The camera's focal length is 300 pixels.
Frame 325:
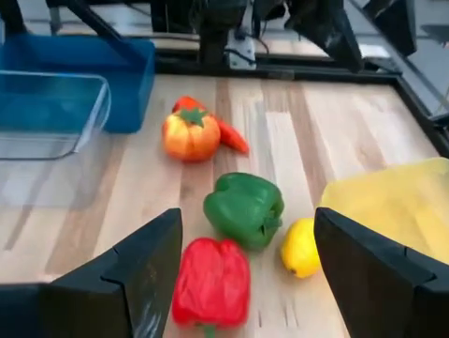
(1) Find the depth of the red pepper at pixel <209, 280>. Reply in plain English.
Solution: The red pepper at pixel <209, 280> lies at roughly 25 centimeters from the camera.
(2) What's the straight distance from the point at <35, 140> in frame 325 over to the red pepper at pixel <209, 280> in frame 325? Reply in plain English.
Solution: Straight-line distance, the point at <35, 140> in frame 325 to the red pepper at pixel <209, 280> in frame 325: 36 centimeters.
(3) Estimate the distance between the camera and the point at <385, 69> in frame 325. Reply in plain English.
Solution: The point at <385, 69> in frame 325 sits 63 centimeters from the camera.
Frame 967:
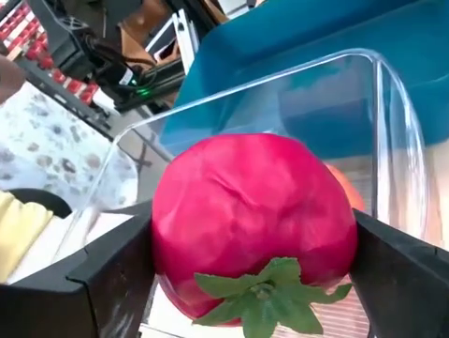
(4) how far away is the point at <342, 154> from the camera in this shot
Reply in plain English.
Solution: Looking through the camera, the point at <342, 154> is about 24 centimeters away.
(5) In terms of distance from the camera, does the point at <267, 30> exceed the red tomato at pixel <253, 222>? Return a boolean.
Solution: true
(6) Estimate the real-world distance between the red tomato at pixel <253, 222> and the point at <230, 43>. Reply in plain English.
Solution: Straight-line distance, the red tomato at pixel <253, 222> to the point at <230, 43>: 36 centimeters.
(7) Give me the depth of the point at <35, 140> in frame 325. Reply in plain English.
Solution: The point at <35, 140> in frame 325 has a depth from the camera of 45 centimeters.
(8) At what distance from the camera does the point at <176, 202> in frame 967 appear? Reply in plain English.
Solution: From where the picture was taken, the point at <176, 202> in frame 967 is about 9 centimeters away.
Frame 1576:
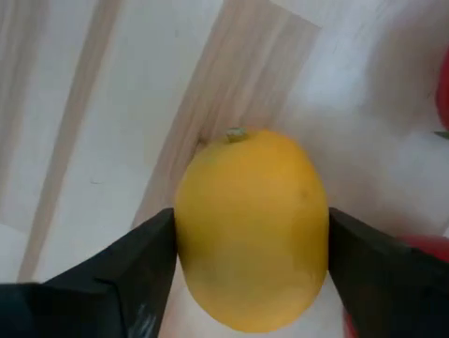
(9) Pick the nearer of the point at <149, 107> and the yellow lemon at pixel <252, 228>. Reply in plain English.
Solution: Of the point at <149, 107> and the yellow lemon at pixel <252, 228>, nearest the camera position is the yellow lemon at pixel <252, 228>.
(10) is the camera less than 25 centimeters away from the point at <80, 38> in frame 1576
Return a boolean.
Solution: true
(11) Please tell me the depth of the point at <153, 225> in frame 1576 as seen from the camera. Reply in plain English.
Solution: Along the camera's viewing axis, the point at <153, 225> in frame 1576 is 9 centimeters out.
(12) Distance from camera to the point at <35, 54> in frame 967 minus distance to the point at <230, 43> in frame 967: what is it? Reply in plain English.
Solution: The point at <35, 54> in frame 967 is farther from the camera than the point at <230, 43> in frame 967 by 189 centimeters.
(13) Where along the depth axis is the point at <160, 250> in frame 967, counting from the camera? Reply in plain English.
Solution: The distance from the camera to the point at <160, 250> in frame 967 is 9 centimeters.
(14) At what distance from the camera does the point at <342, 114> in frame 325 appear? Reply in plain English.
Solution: The estimated depth of the point at <342, 114> in frame 325 from the camera is 55 centimeters.
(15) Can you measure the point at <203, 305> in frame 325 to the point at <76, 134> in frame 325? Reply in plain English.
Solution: The Euclidean distance from the point at <203, 305> in frame 325 to the point at <76, 134> in frame 325 measures 34 centimeters.
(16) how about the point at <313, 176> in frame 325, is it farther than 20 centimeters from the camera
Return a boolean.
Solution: true
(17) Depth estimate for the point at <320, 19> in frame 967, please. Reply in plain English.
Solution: From the lens, the point at <320, 19> in frame 967 is about 34 centimeters away.
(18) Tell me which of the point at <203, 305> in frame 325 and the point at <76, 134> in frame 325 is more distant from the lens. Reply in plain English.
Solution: Of the two, the point at <203, 305> in frame 325 and the point at <76, 134> in frame 325, the farther is the point at <76, 134> in frame 325.
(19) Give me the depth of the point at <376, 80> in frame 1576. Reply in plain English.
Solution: Looking through the camera, the point at <376, 80> in frame 1576 is about 12 centimeters away.
